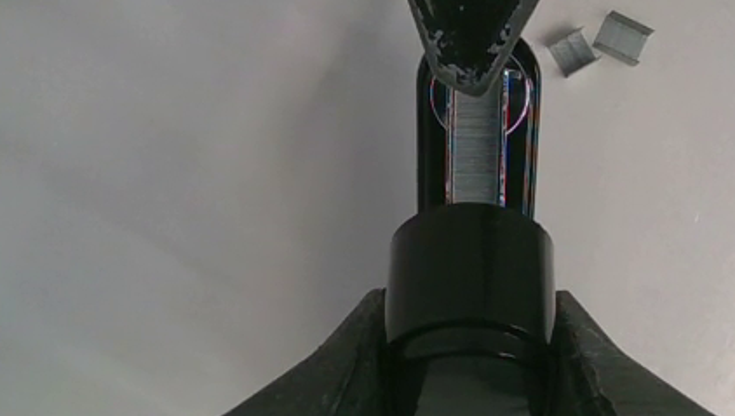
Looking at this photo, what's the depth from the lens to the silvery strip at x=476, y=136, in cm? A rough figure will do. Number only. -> 16
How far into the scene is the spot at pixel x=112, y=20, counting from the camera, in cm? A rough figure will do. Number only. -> 28
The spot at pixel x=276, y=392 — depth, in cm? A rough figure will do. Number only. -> 10
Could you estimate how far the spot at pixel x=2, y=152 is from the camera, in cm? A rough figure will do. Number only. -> 28
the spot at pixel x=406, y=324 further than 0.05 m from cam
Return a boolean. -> True
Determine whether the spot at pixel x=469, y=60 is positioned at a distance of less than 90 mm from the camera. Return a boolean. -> False
